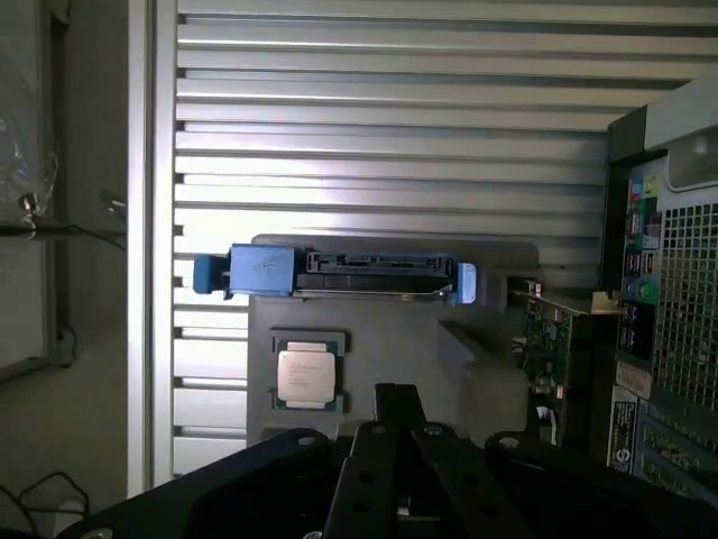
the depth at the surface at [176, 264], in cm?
34.3 centimeters
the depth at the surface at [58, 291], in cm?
116.5 centimeters
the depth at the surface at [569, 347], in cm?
25.2 centimeters
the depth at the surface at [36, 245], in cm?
106.4 centimeters
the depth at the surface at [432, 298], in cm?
19.1 centimeters
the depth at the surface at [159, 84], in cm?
33.5 centimeters
